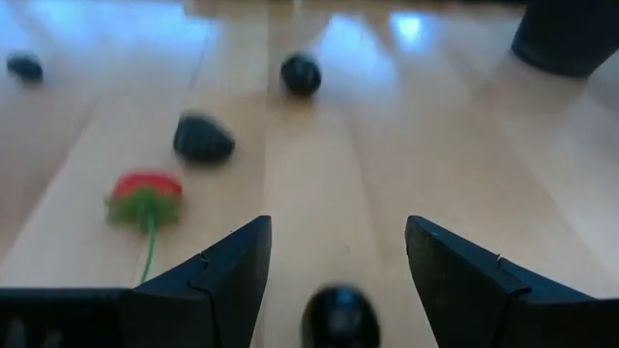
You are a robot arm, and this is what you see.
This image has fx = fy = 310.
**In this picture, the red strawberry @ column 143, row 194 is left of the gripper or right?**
For the red strawberry @ column 143, row 194, it's left.

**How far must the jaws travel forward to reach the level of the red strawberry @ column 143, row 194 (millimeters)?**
15 millimeters from the fingertips.

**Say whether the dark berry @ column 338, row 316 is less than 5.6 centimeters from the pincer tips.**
Yes.

